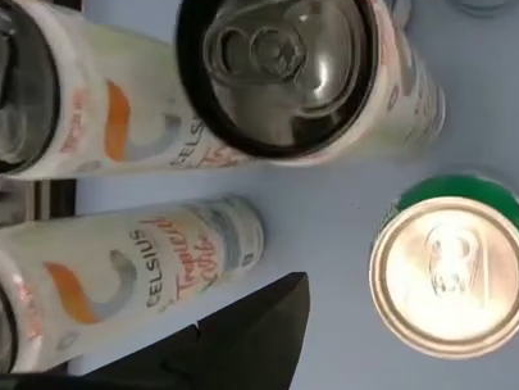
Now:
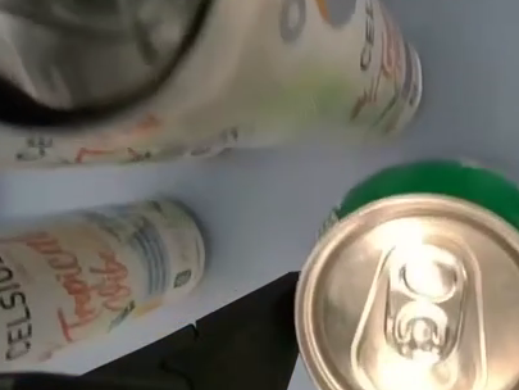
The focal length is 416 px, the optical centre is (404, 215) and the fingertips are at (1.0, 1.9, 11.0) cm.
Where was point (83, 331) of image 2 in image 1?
[187, 292]
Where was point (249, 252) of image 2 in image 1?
[298, 241]
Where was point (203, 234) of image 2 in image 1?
[262, 226]
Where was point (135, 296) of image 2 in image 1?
[218, 270]
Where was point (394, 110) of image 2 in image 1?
[426, 135]
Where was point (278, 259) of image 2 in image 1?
[323, 248]
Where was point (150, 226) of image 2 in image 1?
[227, 217]
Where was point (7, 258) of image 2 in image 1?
[146, 234]
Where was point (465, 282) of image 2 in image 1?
[476, 251]
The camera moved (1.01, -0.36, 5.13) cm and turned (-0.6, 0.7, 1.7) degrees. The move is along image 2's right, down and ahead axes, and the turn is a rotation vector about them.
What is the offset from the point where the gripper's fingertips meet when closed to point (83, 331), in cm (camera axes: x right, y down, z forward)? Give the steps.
Same point in image 1: (187, 292)
Lens distortion: small
With the camera's turn undone = (187, 292) rotated by (0.6, -0.7, -1.7) degrees = (183, 294)
Shift in x = 183 - 83 = 100 px
Pixels from centre = 183 - 404 = -221 px
Depth = (focal length * move right - pixels from centre * move ahead) / shift = (416 * 1.01 - (-221) * 5.13) / 100 = (420.16 - (-1133.73)) / 100 = 1553.89 / 100 = 15.5 cm
Right of the camera ~ -12.1 cm
Down from the camera ~ 4.4 cm
Offset = (right, down, depth) - fingertips = (-12.1, 4.4, 15.5) - (1.0, 1.9, 11.0) = (-13.1, 2.5, 4.5) cm
Would closing now pinch that exact spot? no
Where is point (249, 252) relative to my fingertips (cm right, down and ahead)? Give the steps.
Same point in image 1: (298, 241)
Lens distortion: small
With the camera's turn undone = (298, 241) rotated by (0.6, -0.7, -1.7) degrees = (293, 240)
Shift in x = 293 - 249 = 44 px
Pixels from centre = 293 - 404 = -111 px
Depth = (focal length * move right - pixels from centre * move ahead) / shift = (416 * 1.01 - (-111) * 5.13) / 44 = (420.16 - (-569.43)) / 44 = 989.59 / 44 = 22.5 cm
Right of the camera = (x - centre x) * depth / focal length = (249 - 404) * 22.5 / 416 = -8.4 cm
Down from the camera = (y - centre y) * depth / focal length = (252 - 215) * 22.5 / 416 = 2.0 cm
Offset = (right, down, depth) - fingertips = (-8.4, 2.0, 22.5) - (1.0, 1.9, 11.0) = (-9.4, 0.1, 11.5) cm
Would closing now pinch that exact spot? no
